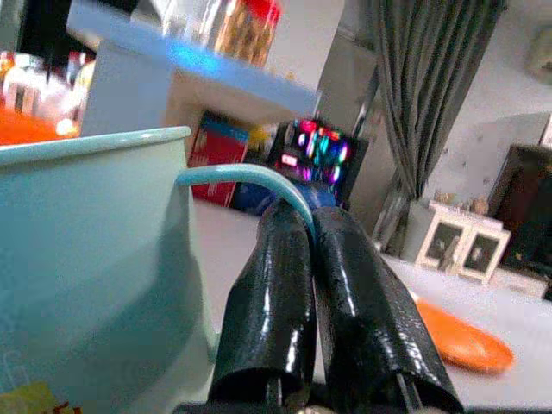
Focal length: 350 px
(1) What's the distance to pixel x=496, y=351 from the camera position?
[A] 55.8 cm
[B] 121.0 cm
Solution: [A]
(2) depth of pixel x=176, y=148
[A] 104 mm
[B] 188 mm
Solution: [A]
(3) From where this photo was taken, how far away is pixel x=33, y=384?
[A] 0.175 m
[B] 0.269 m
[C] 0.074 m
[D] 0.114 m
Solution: [C]
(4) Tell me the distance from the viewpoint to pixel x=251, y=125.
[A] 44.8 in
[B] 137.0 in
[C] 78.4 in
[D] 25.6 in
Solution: [A]
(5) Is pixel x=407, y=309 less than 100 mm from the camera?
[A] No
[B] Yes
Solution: [B]
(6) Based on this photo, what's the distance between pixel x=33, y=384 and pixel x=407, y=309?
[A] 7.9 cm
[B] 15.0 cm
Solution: [A]
